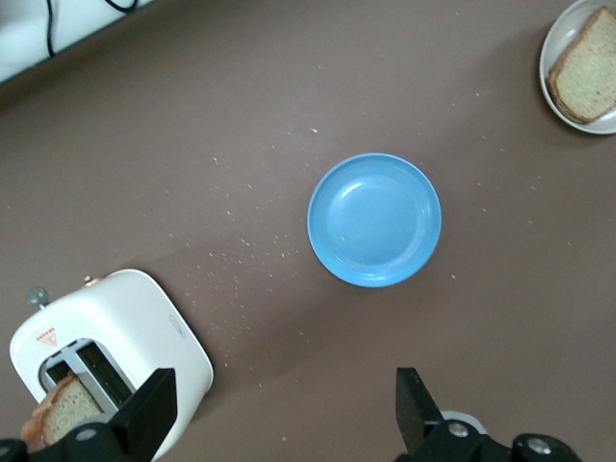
Operator: What's the depth to the surface at [388, 246]? Answer in cm. No need to be exact. Say it as you would aloud.
Robot: fifty-seven centimetres
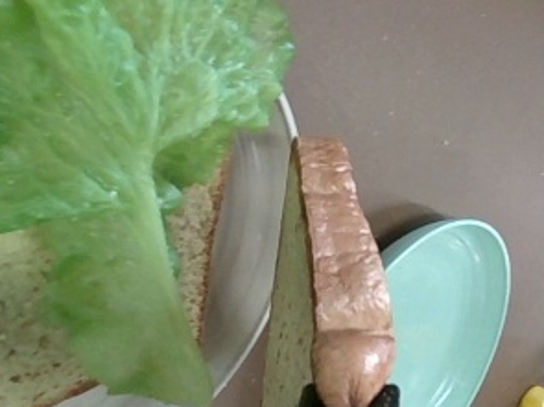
Operator: What's the depth to the surface at [194, 188]? Answer in cm. No need to be exact. Say it as you would aloud.
Robot: twenty-eight centimetres
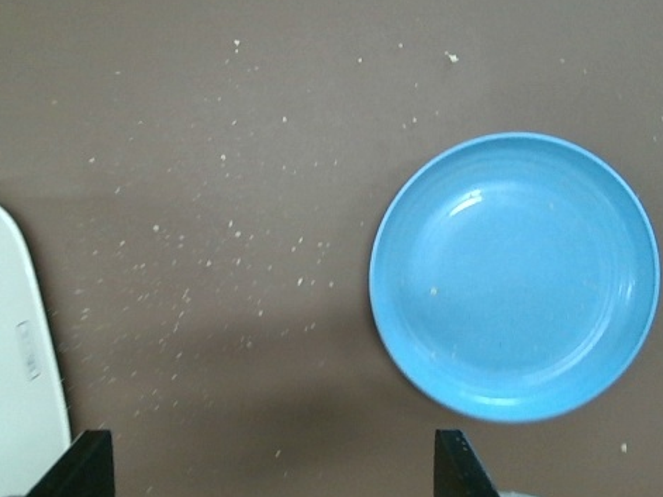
Operator: What's the depth to the surface at [600, 218]? Answer in cm. No need to be exact. Say it as you would aloud.
Robot: thirty-nine centimetres
